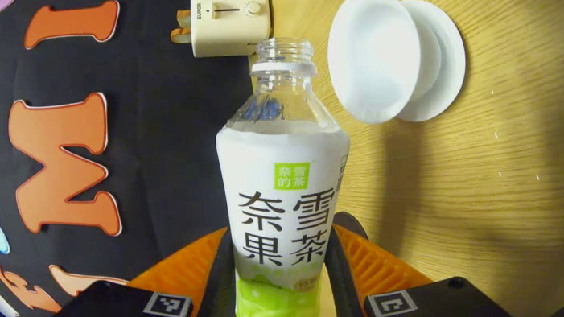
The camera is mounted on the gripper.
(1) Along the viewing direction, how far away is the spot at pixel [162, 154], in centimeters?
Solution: roughly 55.7 centimeters
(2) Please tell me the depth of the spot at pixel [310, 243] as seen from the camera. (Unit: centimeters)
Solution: roughly 10.9 centimeters
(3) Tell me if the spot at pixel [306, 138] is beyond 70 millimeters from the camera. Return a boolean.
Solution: true
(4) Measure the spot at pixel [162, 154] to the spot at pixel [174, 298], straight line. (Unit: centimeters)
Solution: roughly 54.4 centimeters
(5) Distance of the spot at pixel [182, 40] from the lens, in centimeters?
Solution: roughly 50.8 centimeters
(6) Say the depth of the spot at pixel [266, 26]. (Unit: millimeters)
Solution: roughly 409 millimeters
